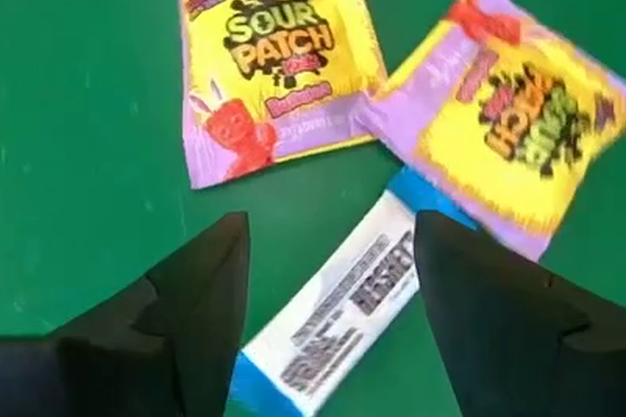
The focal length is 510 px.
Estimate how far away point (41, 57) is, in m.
0.189
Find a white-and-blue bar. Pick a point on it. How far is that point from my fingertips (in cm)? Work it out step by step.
Where the fingertips would meet: pixel (339, 236), depth ~ 11.0 cm
White-and-blue bar: pixel (337, 310), depth ~ 16.3 cm
Ahead = object depth - fingertip depth = 16.3 - 11.0 = 5.3 cm
Right of the fingertips ~ 0.5 cm
Down from the fingertips ~ 3.3 cm
Distance = sqrt(ahead**2 + right**2 + down**2) = sqrt(5.3**2 + 0.5**2 + 3.3**2) = 6.3 cm
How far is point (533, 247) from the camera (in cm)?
17.3
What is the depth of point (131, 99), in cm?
18.7
